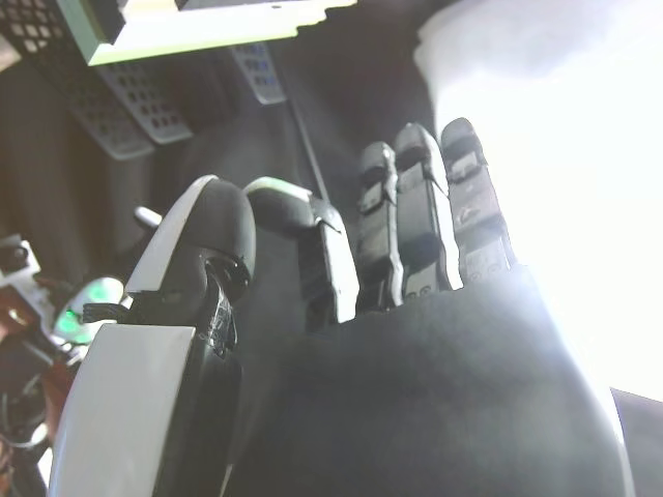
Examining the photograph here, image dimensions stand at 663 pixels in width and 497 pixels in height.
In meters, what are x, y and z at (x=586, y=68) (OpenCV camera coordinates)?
(0.385, -0.325, 0.557)

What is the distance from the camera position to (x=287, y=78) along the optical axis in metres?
0.803

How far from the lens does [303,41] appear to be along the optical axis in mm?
809

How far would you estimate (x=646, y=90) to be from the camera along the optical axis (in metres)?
0.521

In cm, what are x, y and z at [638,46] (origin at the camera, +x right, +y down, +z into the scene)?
(42.6, -32.8, 49.7)

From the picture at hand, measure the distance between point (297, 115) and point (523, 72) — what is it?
49.8 cm

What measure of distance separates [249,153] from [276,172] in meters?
0.078

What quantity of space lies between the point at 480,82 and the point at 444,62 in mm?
93

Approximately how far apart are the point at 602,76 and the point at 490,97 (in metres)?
0.195

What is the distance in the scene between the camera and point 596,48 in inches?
20.99

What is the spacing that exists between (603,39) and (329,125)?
59.0 cm

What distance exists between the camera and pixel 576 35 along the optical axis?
1.772ft

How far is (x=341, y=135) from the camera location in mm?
923

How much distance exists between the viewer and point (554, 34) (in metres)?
0.558

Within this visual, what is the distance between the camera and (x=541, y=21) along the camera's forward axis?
1.838ft

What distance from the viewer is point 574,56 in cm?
55.8

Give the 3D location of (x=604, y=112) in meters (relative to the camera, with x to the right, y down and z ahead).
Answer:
(0.429, -0.262, 0.579)
